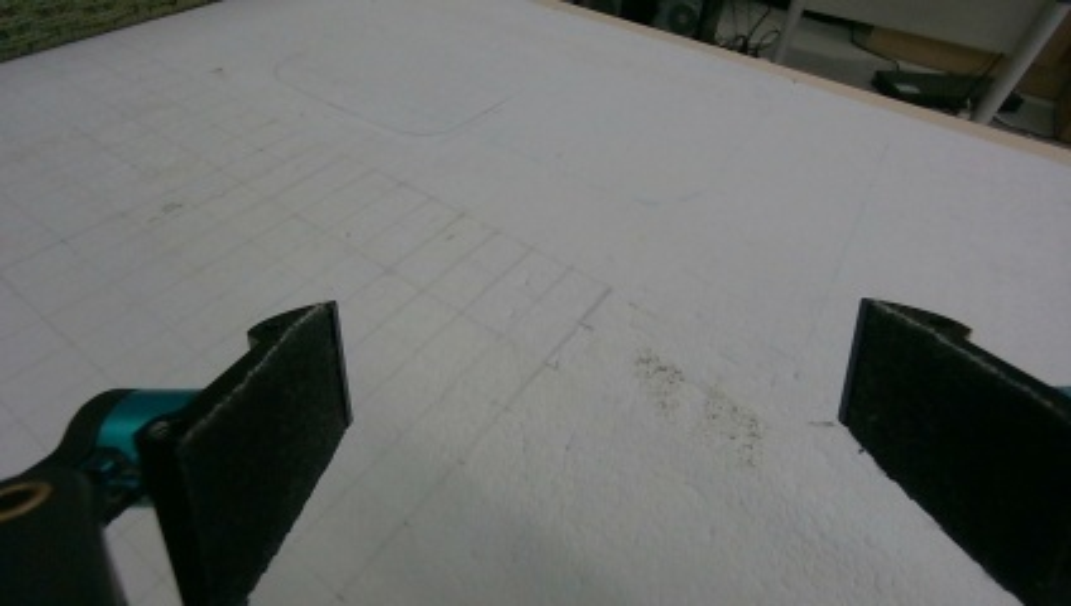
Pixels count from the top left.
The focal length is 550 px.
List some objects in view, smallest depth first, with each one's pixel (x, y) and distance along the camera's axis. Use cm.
- white table leg: [993, 107]; 148.9 cm
- black electronic device: [945, 92]; 180.7 cm

